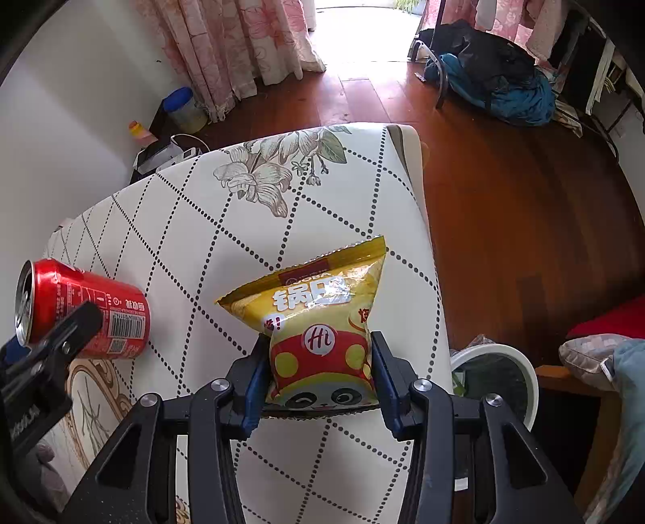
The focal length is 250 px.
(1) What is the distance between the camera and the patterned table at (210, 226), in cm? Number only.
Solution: 18.2
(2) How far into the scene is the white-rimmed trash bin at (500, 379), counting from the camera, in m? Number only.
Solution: 0.335
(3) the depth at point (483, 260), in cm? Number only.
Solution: 57.8
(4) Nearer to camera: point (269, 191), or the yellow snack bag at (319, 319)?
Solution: yellow snack bag at (319, 319)
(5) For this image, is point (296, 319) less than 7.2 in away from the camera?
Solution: yep
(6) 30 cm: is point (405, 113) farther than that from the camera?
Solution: yep
